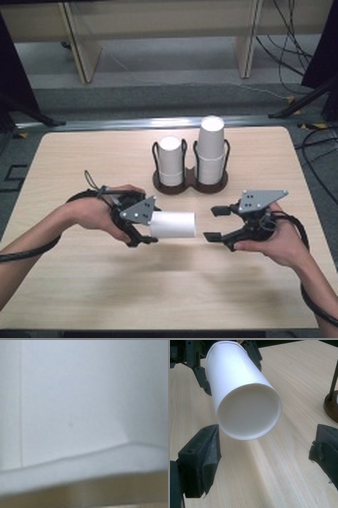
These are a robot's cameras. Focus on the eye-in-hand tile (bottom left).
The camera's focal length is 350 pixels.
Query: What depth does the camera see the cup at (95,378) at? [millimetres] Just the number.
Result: 57
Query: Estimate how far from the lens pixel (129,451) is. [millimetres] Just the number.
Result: 53
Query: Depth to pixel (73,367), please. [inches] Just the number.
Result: 2
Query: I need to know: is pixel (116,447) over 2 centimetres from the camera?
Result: Yes.
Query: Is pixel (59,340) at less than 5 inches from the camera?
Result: Yes.
